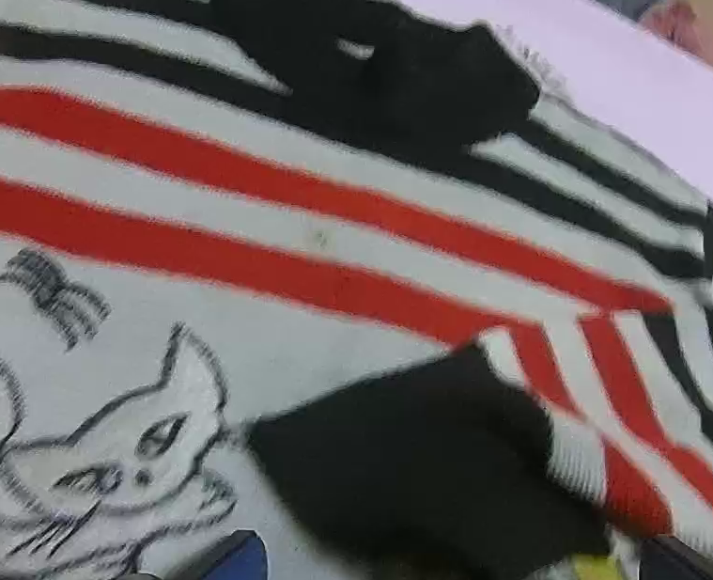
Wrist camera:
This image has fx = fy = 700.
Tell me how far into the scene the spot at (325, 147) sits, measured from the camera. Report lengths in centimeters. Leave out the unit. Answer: 23.5
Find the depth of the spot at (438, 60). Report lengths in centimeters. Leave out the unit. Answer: 29.5
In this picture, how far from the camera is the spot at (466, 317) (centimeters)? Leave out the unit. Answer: 21.6
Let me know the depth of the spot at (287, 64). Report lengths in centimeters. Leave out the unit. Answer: 25.2
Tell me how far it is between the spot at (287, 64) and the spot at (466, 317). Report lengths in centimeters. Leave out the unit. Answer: 11.6
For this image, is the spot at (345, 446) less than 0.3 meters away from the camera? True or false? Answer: true
